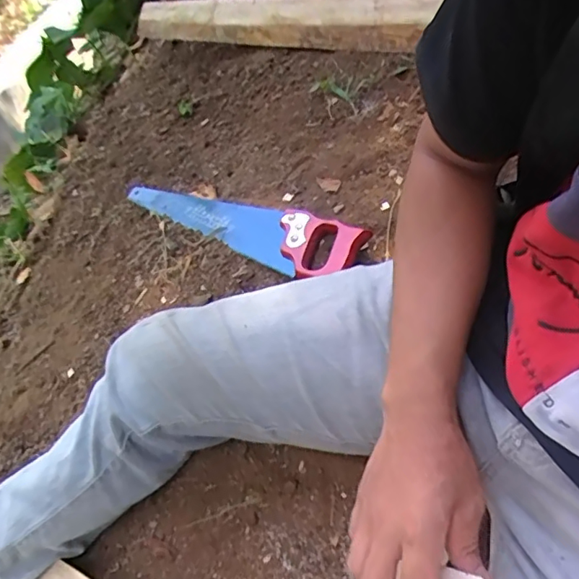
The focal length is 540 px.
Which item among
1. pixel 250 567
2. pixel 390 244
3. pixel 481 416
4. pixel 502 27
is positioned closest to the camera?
pixel 502 27

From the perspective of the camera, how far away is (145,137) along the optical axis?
3.457ft

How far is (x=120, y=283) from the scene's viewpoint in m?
0.818

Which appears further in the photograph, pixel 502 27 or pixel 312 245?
pixel 312 245

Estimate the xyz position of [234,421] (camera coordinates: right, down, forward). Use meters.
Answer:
(-0.050, 0.121, 0.492)

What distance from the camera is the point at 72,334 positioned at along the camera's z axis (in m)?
0.832

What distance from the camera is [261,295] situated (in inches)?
20.35

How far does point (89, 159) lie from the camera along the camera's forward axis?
3.771 feet

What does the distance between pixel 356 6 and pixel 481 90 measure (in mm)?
726

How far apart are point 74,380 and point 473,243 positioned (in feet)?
1.962

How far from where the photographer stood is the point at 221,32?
109.2 centimetres

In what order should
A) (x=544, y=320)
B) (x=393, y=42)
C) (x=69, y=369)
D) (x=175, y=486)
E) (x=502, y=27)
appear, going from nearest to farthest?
(x=502, y=27) → (x=544, y=320) → (x=175, y=486) → (x=69, y=369) → (x=393, y=42)

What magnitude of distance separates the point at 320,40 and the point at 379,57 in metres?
0.123

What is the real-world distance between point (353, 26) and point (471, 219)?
0.674m

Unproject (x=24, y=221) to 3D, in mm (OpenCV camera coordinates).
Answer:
(-921, -234, 1869)

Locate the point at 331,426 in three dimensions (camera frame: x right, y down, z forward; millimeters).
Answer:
(36, 118, 464)

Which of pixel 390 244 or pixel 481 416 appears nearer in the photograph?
pixel 481 416

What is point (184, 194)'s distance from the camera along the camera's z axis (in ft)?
2.889

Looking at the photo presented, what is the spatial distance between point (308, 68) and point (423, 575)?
0.850 metres

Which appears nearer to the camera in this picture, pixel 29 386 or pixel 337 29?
pixel 29 386

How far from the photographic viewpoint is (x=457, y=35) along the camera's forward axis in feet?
1.115

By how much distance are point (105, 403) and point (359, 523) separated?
0.267m

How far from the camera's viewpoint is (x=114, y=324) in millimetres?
777
